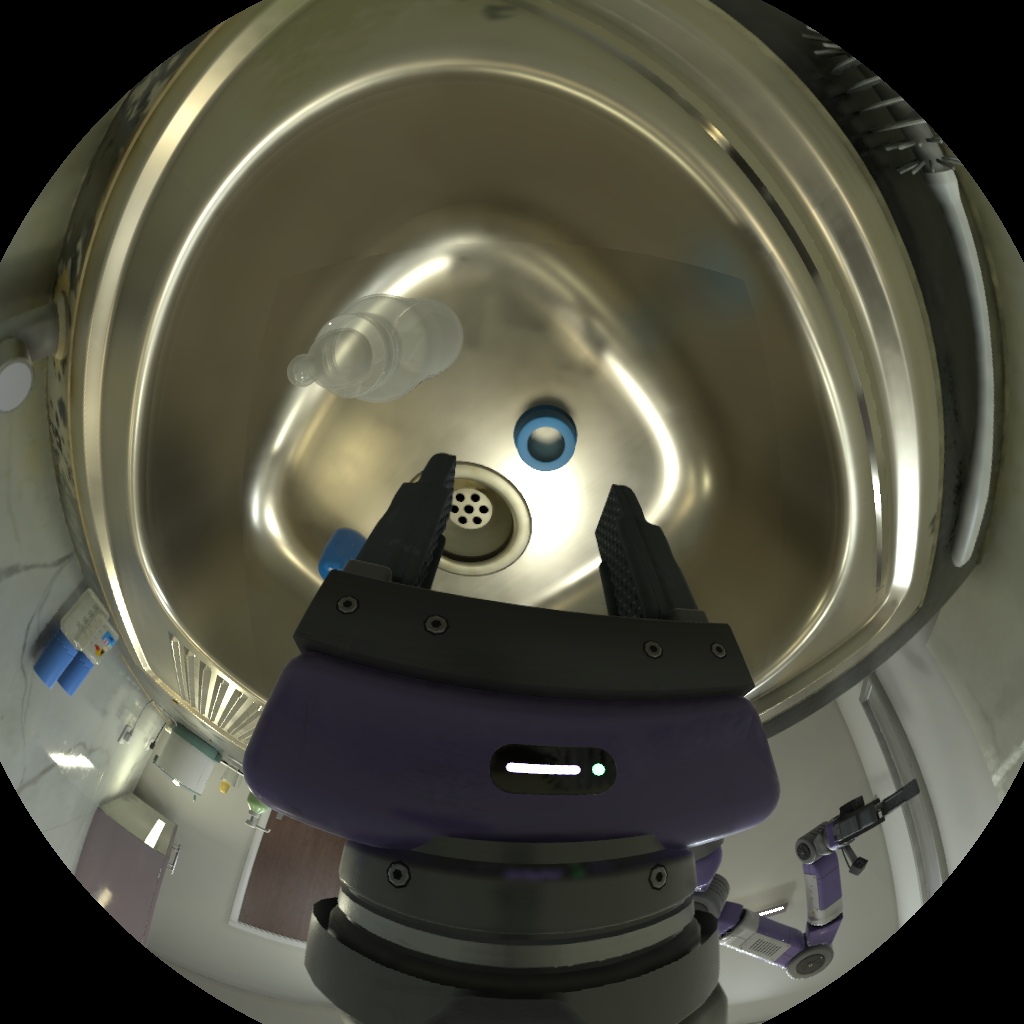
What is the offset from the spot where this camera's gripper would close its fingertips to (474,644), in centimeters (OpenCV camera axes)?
(-1.5, 3.1, -9.5)

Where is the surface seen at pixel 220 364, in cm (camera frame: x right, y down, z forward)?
(-16.5, -8.4, 13.2)

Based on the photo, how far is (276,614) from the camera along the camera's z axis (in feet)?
0.95

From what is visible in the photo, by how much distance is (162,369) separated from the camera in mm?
92

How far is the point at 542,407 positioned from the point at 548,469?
0.04 meters

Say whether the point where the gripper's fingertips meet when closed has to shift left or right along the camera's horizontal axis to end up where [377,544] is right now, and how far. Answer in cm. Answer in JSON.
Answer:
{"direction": "left", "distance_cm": 4.5}

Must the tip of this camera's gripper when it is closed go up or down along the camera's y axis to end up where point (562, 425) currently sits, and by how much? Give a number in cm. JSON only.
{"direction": "up", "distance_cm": 5.0}

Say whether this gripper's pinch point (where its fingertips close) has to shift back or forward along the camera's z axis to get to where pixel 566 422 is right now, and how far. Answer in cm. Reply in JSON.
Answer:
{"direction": "forward", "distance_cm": 6.9}

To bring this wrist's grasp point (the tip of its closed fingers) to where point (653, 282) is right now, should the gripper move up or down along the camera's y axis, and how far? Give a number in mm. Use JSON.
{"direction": "up", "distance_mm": 100}

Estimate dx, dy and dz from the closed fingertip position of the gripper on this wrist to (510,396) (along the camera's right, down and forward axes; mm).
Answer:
(-9, -74, 78)

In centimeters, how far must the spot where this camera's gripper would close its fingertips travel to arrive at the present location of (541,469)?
8.8

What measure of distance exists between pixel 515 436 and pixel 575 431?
0.142 ft

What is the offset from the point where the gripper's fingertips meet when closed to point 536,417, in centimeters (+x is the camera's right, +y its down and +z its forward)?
(0.8, -5.5, 6.6)

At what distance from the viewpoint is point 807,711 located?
0.17 meters

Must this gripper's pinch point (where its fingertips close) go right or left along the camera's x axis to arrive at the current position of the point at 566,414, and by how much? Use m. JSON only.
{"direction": "right", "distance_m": 0.030}

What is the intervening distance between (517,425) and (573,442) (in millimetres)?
43

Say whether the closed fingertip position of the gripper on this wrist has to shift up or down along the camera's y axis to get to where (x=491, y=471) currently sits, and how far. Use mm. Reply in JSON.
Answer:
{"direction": "up", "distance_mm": 24}

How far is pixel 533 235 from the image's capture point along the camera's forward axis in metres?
0.16

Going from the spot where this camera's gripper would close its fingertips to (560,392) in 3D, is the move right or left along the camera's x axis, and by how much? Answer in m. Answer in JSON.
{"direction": "right", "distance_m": 0.026}

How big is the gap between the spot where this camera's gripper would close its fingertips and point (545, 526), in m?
0.14
